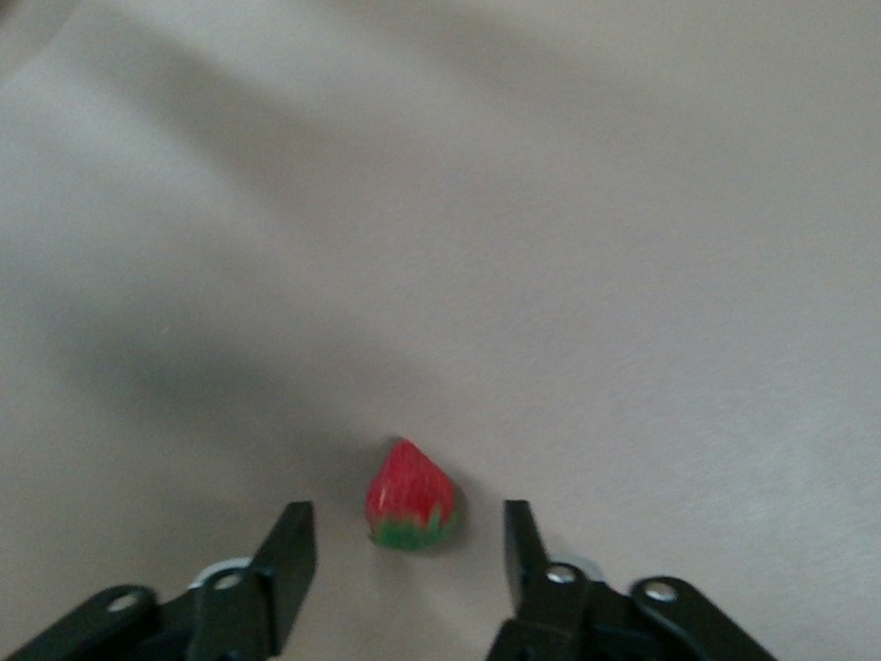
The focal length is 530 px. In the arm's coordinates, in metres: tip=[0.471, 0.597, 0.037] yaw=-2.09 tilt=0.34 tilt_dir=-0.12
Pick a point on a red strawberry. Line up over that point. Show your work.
Red strawberry: pixel (410, 508)
Where the gripper would land: (423, 514)
Offset right in the image ≈ -0.005 m
Offset up in the image ≈ 0.002 m
Image right, in the arm's axes = (cos(yaw), sin(yaw)) = (cos(-2.09), sin(-2.09)) = (-0.496, -0.868)
Image up, in the arm's axes = (-sin(yaw), cos(yaw)) = (0.868, -0.496)
Move = offset right × image right + offset up × image up = -0.005 × (-0.496, -0.868) + 0.002 × (0.868, -0.496) = (0.004, 0.003) m
Goal = tip + move = (0.471, 0.597) + (0.004, 0.003) = (0.475, 0.600) m
Length of the move = √(0.004² + 0.003²) = 0.005 m
Lined up already (within 0.02 m)? 0.005 < 0.02, so yes
